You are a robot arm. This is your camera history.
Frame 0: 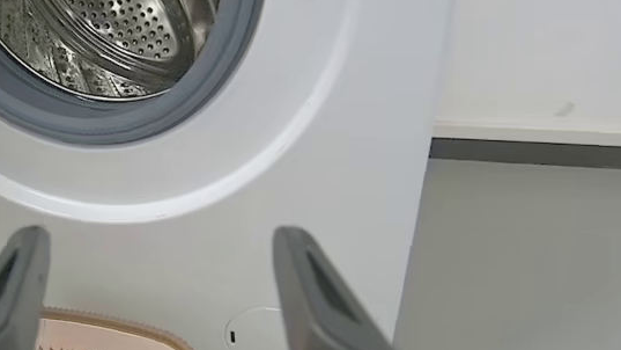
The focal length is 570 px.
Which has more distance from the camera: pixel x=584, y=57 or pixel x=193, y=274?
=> Pixel x=584, y=57.
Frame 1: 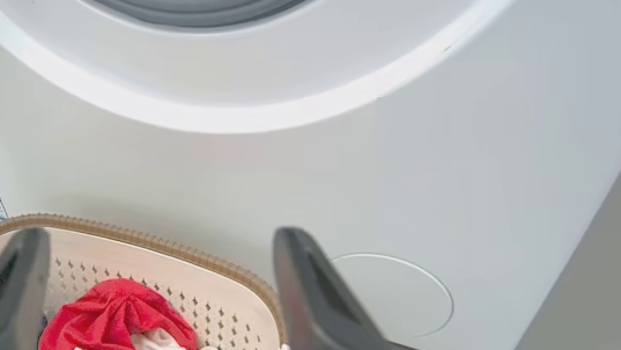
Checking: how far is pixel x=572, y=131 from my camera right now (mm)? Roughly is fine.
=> 394 millimeters.
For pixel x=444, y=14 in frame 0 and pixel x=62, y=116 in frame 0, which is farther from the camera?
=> Pixel x=62, y=116 in frame 0.
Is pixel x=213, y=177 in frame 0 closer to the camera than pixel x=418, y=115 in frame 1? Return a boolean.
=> False
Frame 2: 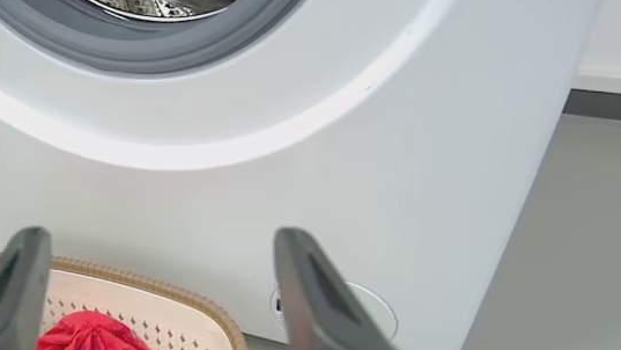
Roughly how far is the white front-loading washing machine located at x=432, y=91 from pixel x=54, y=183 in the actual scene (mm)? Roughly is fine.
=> 339 millimeters.
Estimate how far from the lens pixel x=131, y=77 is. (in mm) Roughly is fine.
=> 450 millimeters.
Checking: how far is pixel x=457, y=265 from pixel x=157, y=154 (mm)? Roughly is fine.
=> 255 millimeters.
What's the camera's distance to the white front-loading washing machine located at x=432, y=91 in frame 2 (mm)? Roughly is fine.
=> 400 millimeters.
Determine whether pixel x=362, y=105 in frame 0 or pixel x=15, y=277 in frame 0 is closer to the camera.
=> Pixel x=15, y=277 in frame 0.
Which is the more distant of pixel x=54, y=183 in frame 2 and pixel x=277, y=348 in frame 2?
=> Pixel x=277, y=348 in frame 2.
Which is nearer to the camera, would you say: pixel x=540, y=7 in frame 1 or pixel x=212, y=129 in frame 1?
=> Pixel x=540, y=7 in frame 1.
